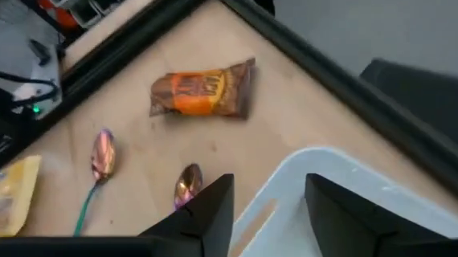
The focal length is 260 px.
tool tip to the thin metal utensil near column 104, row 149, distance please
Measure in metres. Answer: 0.27
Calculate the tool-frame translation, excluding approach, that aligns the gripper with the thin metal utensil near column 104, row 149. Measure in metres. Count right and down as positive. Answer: [-0.18, 0.06]
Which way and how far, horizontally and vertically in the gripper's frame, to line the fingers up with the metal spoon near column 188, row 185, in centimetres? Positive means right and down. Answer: [-6, 7]
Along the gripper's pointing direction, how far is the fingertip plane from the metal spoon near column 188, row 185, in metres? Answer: 0.12
